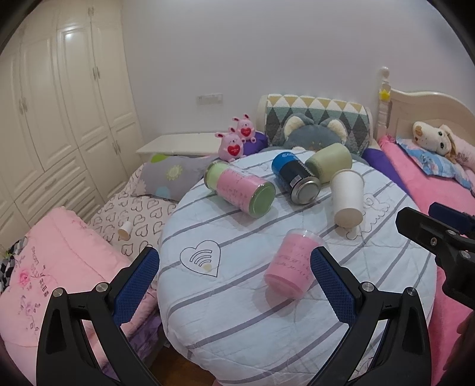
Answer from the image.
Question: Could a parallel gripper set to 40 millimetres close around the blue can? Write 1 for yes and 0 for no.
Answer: 0

